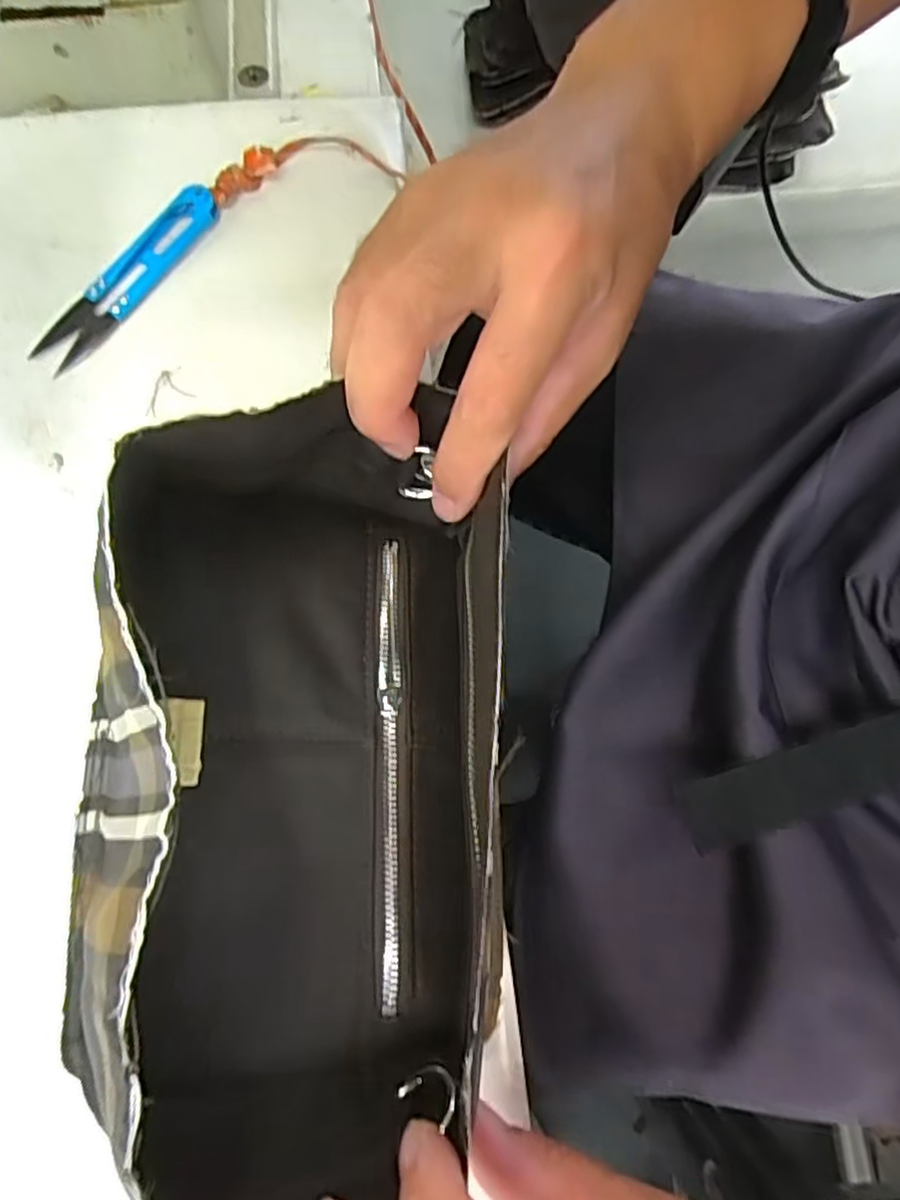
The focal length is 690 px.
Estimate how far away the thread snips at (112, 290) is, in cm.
29.3
